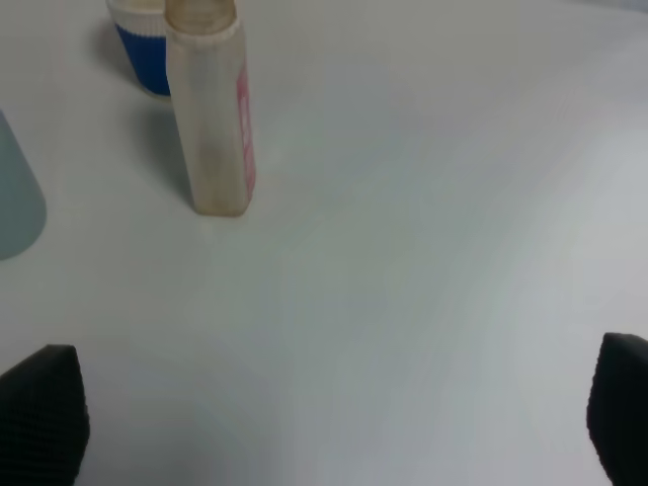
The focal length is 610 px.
Q1. Is the pointing axis of your fingers within 3 cm of the bottle at (x=212, y=120)? Reply YES or NO.
A1. NO

Q2. How far is the bottle at (x=212, y=120) from me, looking through this camera, in cm? Number only.
A2. 36.0

